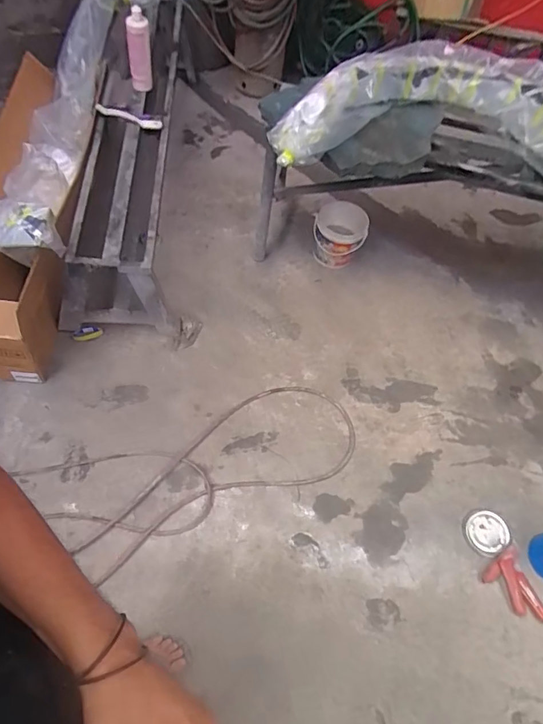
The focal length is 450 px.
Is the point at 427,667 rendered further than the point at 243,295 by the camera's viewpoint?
No

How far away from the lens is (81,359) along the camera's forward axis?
147.9 centimetres

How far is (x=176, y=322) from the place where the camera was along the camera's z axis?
5.146 feet

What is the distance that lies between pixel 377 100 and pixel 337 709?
1.607 meters

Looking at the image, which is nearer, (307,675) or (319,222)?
(307,675)

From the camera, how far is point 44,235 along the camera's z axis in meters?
1.167

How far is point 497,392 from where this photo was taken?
1.603m

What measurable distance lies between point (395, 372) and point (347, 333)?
218 millimetres

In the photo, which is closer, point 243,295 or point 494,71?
point 494,71

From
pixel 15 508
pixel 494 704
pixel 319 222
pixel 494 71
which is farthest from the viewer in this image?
pixel 319 222

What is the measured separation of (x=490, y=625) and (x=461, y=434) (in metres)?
0.583

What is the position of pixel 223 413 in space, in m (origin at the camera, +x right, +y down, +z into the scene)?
(-0.168, 0.189, 1.499)

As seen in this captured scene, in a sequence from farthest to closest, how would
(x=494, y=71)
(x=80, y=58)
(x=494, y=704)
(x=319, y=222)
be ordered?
(x=319, y=222)
(x=80, y=58)
(x=494, y=71)
(x=494, y=704)

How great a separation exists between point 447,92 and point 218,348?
95.8 centimetres

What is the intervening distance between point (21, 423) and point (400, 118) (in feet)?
4.584

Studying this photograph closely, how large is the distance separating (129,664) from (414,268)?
1.749 metres

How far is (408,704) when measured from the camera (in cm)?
108.8

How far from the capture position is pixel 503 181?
1421 millimetres

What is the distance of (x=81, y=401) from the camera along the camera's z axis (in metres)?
1.417

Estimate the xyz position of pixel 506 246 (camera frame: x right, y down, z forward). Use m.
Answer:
(0.875, -0.407, 1.852)

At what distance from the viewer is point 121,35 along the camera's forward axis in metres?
1.498

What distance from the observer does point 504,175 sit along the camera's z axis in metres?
1.426

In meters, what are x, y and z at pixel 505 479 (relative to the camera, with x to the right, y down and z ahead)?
(0.740, 0.391, 1.453)
